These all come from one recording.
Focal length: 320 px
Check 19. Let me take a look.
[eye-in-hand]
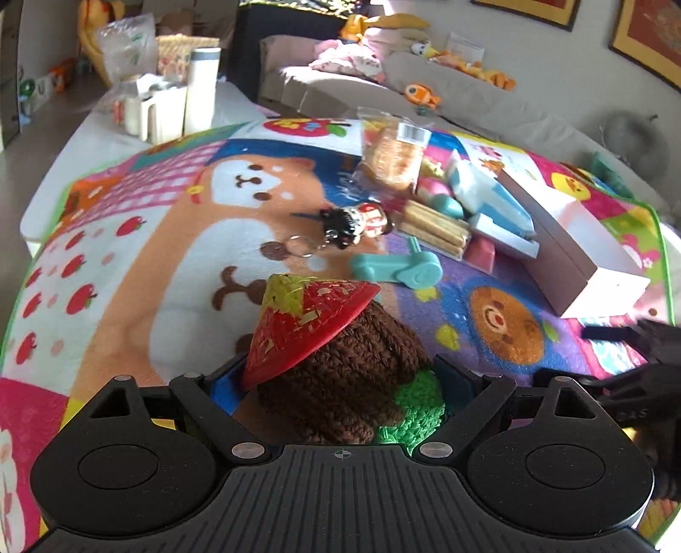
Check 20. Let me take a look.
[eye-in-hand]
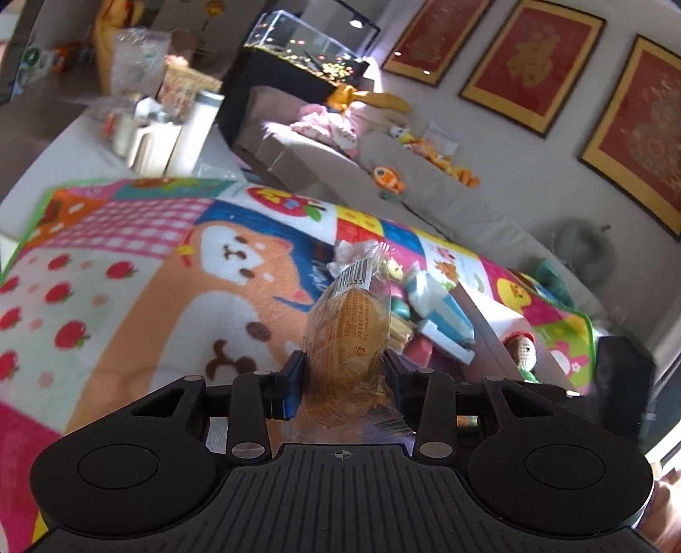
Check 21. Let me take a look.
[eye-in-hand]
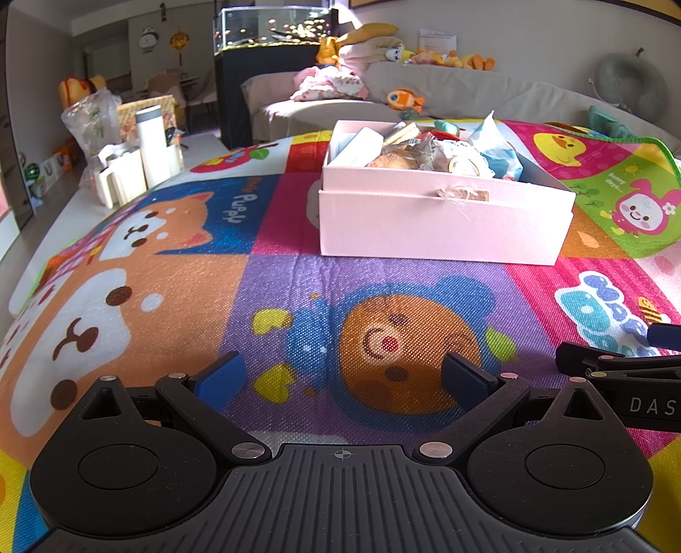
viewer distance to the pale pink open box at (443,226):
213 millimetres
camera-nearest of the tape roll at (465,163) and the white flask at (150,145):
the tape roll
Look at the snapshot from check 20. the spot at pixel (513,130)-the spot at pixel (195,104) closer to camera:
the spot at pixel (195,104)
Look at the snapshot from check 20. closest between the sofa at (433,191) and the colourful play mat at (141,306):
the colourful play mat
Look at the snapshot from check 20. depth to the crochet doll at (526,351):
399 millimetres
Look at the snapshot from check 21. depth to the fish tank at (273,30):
1857 millimetres
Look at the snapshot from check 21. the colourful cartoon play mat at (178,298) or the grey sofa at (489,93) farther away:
the grey sofa
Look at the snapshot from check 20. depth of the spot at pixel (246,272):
312 millimetres
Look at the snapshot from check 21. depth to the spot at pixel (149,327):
169 millimetres
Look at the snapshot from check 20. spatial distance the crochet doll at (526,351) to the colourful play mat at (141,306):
471 millimetres
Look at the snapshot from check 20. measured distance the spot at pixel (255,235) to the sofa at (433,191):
1412 millimetres
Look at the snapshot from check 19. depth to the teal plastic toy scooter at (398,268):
227 millimetres
